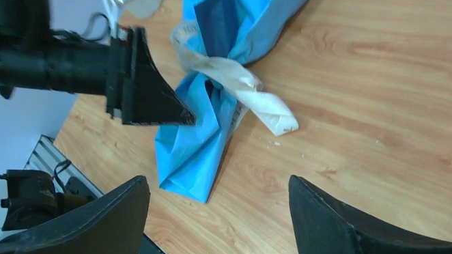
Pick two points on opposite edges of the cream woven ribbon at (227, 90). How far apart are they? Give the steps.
True span ≈ 20.8 cm
Edge pixels: (170, 37), (277, 135)
Span in pixels = √((277 - 170)² + (135 - 37)²) = 145 px
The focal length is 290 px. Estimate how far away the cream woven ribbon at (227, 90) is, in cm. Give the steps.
Distance = focal length · true span / span in pixels = 290 · 20.8 / 145 = 41.6 cm
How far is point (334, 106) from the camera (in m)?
0.353
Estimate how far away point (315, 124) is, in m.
0.360
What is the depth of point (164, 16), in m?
0.595
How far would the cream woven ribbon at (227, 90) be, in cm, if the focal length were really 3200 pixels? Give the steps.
Distance = focal length · true span / span in pixels = 3200 · 20.8 / 145 = 459.0 cm
